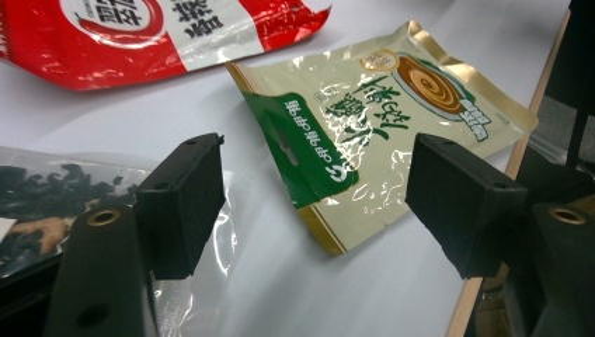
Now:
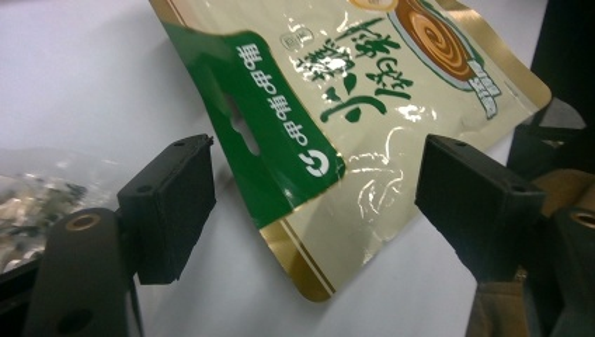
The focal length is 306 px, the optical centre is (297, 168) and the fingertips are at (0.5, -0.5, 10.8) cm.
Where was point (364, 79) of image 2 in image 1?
[372, 117]
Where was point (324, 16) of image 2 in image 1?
[345, 78]
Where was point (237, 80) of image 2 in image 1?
[285, 123]
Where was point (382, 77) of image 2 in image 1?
[386, 115]
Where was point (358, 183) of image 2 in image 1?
[368, 187]
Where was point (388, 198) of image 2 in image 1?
[391, 197]
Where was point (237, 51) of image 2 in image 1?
[285, 105]
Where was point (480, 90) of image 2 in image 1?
[470, 120]
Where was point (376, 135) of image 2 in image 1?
[382, 154]
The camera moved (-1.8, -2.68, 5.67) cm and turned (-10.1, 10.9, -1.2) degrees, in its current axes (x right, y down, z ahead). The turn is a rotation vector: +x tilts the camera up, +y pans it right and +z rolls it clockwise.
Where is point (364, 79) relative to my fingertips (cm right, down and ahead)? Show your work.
In image 1: (372, 117)
Lens distortion: small
Without the rotation = (372, 117) rotated by (10.1, -10.9, 1.2) degrees = (316, 63)
Parallax in x = 316 − 364 = -48 px
Pixels from centre = 316 − 297 = 19 px
Depth = (focal length × move right − pixels from centre × move ahead) / parallax = (306 × (-1.8) − 19 × 5.67) / (-48) = (-550.8 − 107.73) / (-48) = -658.53 / (-48) = 13.7 cm
Right of the camera = (x − centre x) × depth / focal length = (364 − 297) × 13.7 / 306 = 3.0 cm
Down from the camera = (y − centre y) × depth / focal length = (79 − 168) × 13.7 / 306 = -4.0 cm
From the fingertips = (right, down, depth) − fingertips = (3.0, -4.0, 13.7) − (0.5, -0.5, 10.8) = (2.5, -3.5, 2.9) cm
If I closed now, would that point be between the fingertips? no
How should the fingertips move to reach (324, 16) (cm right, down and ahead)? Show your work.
In image 1: (345, 78)
Lens distortion: small
Without the rotation = (345, 78) rotated by (10.1, -10.9, 1.2) degrees = (290, 17)
Parallax in x = 290 − 324 = -34 px
Pixels from centre = 290 − 297 = -7 px
Depth = (focal length × move right − pixels from centre × move ahead) / parallax = (306 × (-1.8) − (-7) × 5.67) / (-34) = (-550.8 − (-39.69)) / (-34) = -511.11 / (-34) = 15.0 cm
Right of the camera = (x − centre x) × depth / focal length = (324 − 297) × 15.0 / 306 = 1.3 cm
Down from the camera = (y − centre y) × depth / focal length = (16 − 168) × 15.0 / 306 = -7.5 cm
From the fingertips = (right, down, depth) − fingertips = (1.3, -7.5, 15.0) − (0.5, -0.5, 10.8) = (0.8, -7.0, 4.2) cm
If I closed now, would that point be between the fingertips? no
